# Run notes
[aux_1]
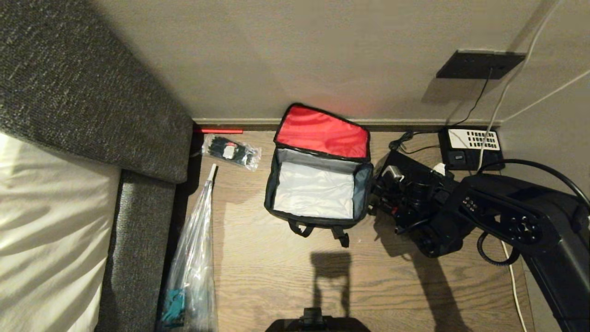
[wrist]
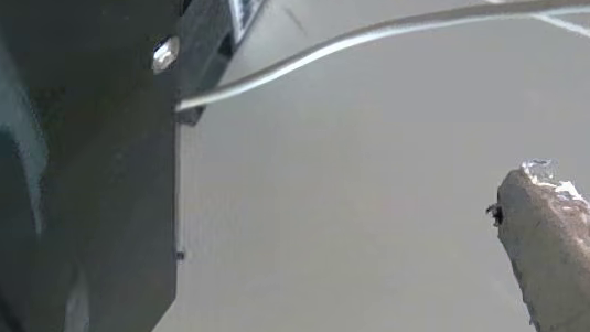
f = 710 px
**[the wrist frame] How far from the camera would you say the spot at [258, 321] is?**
Roughly 51.5 centimeters from the viewpoint.

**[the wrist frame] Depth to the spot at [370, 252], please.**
The camera is 51.8 centimeters from the spot at [370, 252].

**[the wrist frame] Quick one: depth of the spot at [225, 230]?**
Somewhere near 53.7 centimeters.

